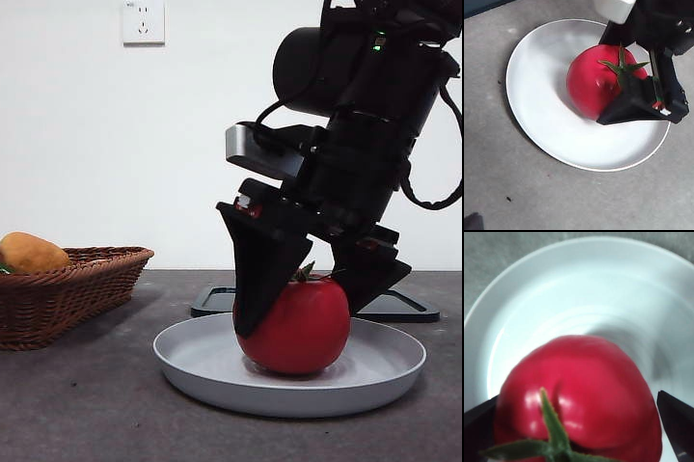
How far is the plate at x=540, y=108 away from the tomato at x=589, y=80? Round it.
around 6 cm

Are the camera and the plate at x=540, y=108 separated by more than 80 cm? Yes or no?
no

Estimate, in the real 3D scene, the distance from point x=666, y=180 to point x=480, y=200. Round it.
around 19 cm

Which one is closer up, point x=474, y=15 or point x=480, y=200?
point x=480, y=200

How far does the tomato at x=589, y=80 lie from the point of view of this shot? Round it.
around 36 cm

Depth reading at point x=666, y=180? Round it.
around 40 cm

Check if point x=499, y=35 is closer to camera than point x=618, y=121. Yes or no?
no

